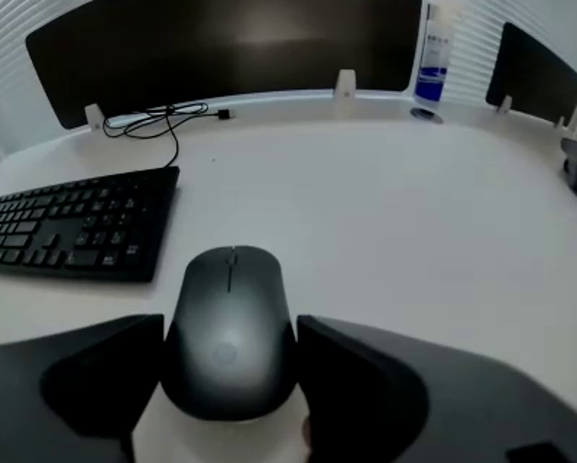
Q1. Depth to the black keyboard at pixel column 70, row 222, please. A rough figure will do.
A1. 14 cm

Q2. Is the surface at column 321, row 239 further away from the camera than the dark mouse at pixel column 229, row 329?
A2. yep

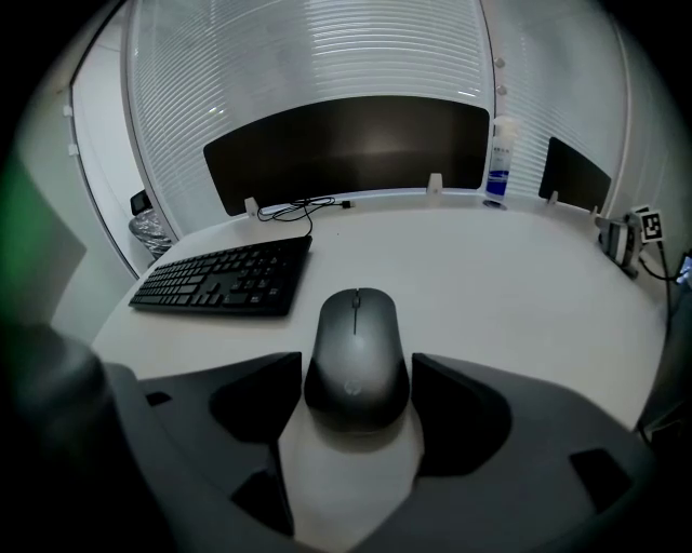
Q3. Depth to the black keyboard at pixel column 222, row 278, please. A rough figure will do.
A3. 19 cm

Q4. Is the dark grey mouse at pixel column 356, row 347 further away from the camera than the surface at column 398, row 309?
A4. nope

